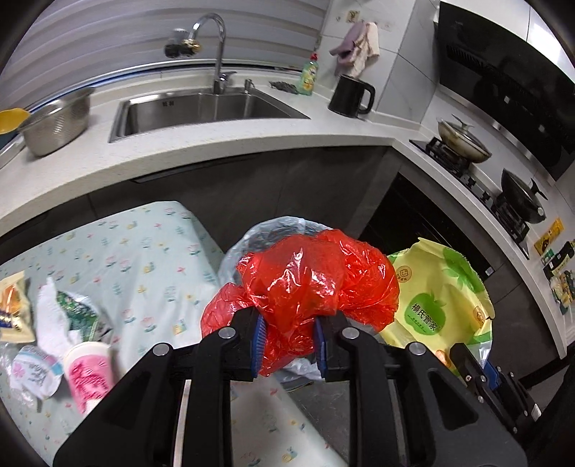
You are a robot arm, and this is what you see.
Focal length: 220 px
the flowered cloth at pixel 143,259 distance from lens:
26.6 centimeters.
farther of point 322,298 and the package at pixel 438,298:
The package at pixel 438,298.
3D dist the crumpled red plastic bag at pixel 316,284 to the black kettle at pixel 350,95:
87.0 centimeters.
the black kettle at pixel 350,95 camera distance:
71.8 centimeters.
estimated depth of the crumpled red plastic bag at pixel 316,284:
9.1 centimeters.
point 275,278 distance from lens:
9.6 centimeters.
